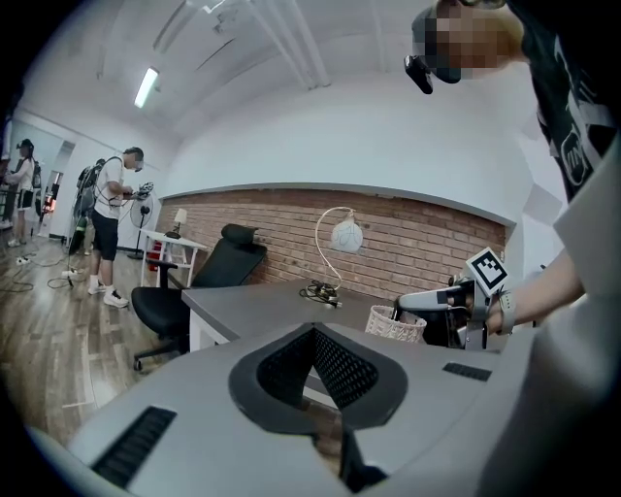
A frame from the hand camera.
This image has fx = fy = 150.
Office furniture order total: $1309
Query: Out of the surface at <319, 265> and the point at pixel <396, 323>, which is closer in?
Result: the point at pixel <396, 323>
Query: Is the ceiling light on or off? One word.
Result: On
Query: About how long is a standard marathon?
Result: About 42.2 km
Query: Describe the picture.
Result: A fisheye view of a room with a grey desk, a white basket, a curved lamp, a black office chair and several people, with a gripper in the foreground.
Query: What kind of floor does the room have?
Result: Wood-look planks
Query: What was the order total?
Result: $1309
